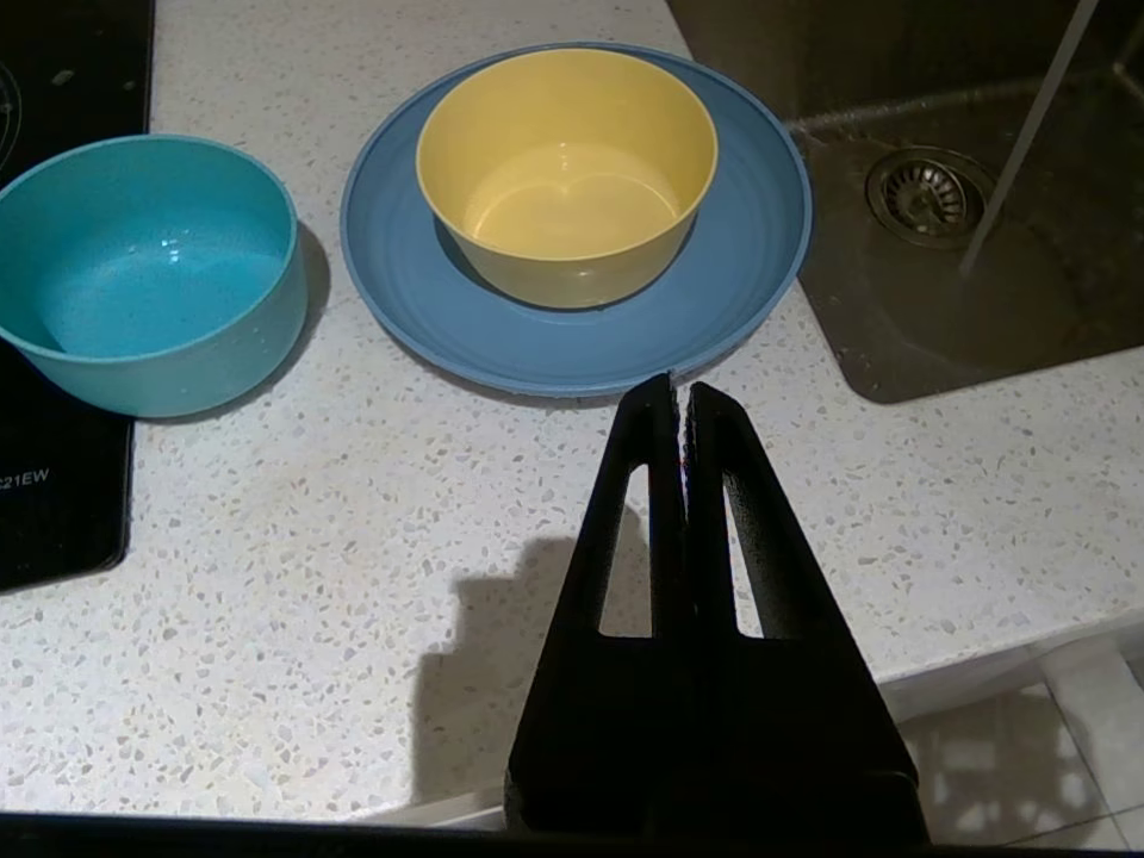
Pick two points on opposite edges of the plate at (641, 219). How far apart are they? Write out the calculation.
Actual span ~ 20.0 cm
Endpoints: (341, 219), (809, 219)
Apparent span = 809 - 341 = 468 px
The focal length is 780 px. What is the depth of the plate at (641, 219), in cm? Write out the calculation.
Distance from the camera = focal length * actual span / apparent span = 780 * 20.0 / 468 = 33.3 cm
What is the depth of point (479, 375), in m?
0.309
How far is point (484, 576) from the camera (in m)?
0.292
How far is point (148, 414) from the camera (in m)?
0.306
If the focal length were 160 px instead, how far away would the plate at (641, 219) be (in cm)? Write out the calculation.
Distance from the camera = focal length * actual span / apparent span = 160 * 20.0 / 468 = 6.8 cm
